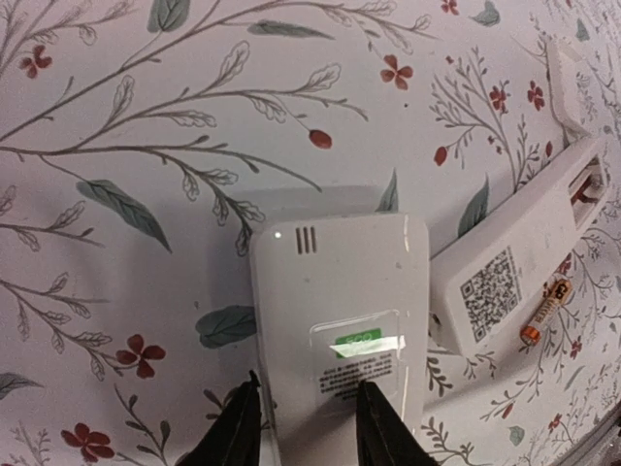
the surface at column 492, row 224 distance from the surface at column 290, row 37 (inches) = 4.0
closer to viewer the surface at column 290, row 37 vs the surface at column 542, row 145 = surface at column 290, row 37
the surface at column 277, row 82–the surface at column 84, row 344 distance (inches) = 4.1
depth at the surface at column 277, row 82 (inches) = 3.9
